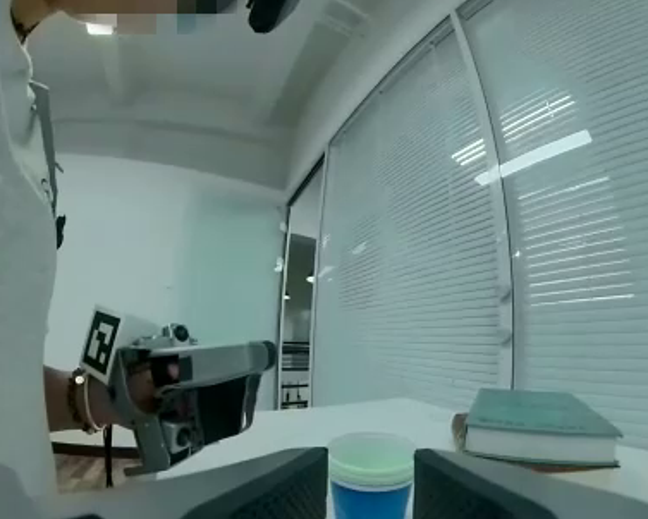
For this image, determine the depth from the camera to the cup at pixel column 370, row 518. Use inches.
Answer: 4.6 in
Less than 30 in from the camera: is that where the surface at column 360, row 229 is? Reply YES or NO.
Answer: NO
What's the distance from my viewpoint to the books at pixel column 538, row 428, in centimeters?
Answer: 16.2 cm
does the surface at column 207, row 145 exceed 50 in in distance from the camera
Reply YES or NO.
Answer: YES
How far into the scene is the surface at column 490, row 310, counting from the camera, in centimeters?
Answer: 52.6 cm
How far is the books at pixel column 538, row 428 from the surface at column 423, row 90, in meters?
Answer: 1.204 m
